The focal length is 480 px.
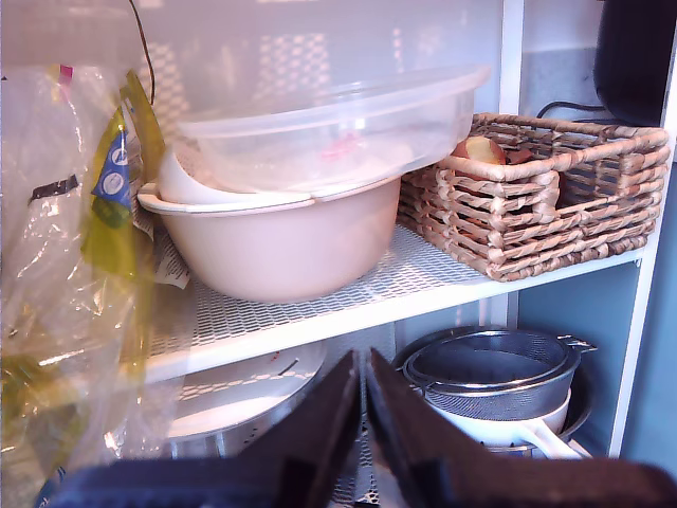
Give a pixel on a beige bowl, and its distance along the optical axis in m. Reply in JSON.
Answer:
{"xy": [280, 243], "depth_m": 0.366}

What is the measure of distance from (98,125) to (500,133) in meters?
0.490

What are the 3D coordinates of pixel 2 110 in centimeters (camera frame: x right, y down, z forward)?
(-24.6, -10.9, 33.8)

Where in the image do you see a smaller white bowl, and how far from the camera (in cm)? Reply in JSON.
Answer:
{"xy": [185, 183], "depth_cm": 36.6}

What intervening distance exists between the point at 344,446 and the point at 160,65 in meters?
0.595

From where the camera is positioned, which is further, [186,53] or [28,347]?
[186,53]

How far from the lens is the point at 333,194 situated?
0.349 metres

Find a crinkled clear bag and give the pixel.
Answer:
(68,275)

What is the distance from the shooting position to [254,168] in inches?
14.16

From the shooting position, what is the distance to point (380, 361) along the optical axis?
0.122m

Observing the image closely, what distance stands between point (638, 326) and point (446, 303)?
0.967ft

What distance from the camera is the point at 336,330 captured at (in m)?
0.417

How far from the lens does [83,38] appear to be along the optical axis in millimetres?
528

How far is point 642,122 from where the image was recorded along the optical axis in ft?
2.033

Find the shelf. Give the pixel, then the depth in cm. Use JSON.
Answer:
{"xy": [349, 307], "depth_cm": 43.0}

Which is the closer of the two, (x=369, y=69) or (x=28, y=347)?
(x=28, y=347)

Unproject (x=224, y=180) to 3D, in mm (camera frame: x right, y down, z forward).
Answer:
(-98, -65, 372)

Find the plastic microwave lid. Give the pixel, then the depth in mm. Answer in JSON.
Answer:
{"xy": [329, 132], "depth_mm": 340}

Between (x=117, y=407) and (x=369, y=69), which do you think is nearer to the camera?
(x=117, y=407)

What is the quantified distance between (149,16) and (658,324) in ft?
2.312

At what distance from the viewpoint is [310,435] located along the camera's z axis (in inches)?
3.39

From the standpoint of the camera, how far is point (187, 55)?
579mm
